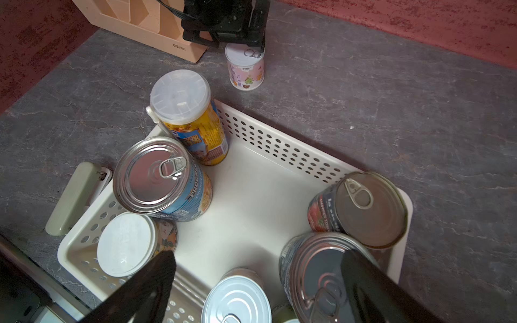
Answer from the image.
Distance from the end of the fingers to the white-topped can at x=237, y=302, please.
14.1 centimeters
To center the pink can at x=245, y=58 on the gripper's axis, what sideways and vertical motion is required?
2.2 centimeters to the left / 9.2 centimeters up
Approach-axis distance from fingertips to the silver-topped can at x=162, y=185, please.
10.5 centimeters
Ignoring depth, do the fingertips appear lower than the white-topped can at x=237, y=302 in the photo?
No
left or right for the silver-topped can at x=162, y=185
Left
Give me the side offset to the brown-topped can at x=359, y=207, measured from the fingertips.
10.8 centimeters to the right
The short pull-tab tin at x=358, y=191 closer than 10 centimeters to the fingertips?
No
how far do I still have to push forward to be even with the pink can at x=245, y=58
31.5 centimeters
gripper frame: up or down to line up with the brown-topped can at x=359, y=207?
Down
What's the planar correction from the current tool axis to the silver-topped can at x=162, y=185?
10.5 centimeters to the left / 2.8 centimeters down
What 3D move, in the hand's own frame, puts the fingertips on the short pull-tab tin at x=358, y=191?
10.9 centimeters to the right / 2.8 centimeters down / 9.7 centimeters forward
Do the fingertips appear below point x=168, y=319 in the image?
No
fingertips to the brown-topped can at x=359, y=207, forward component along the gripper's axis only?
8.5 centimeters
